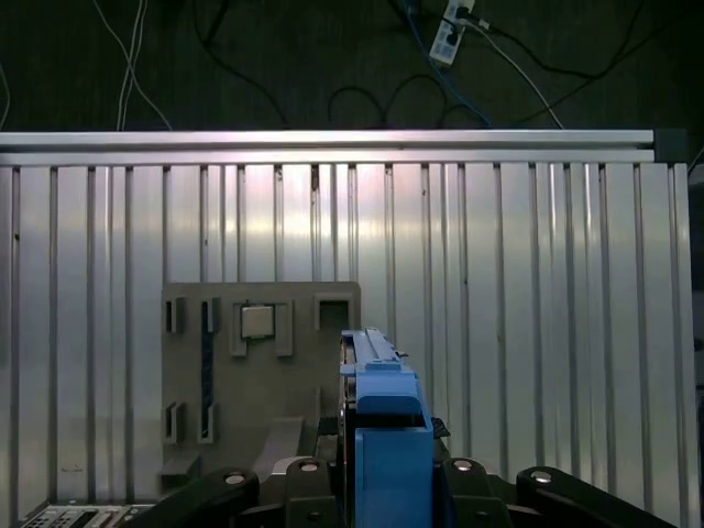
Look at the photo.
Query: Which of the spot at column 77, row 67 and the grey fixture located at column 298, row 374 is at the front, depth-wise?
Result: the grey fixture located at column 298, row 374
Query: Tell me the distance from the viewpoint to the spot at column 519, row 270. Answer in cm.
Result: about 47.8 centimeters
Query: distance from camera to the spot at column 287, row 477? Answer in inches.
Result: about 4.0 inches
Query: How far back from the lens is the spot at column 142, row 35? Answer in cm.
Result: about 131.6 centimeters
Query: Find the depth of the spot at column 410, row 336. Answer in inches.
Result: about 18.5 inches
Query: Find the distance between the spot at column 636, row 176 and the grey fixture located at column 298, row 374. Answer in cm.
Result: about 43.6 centimeters
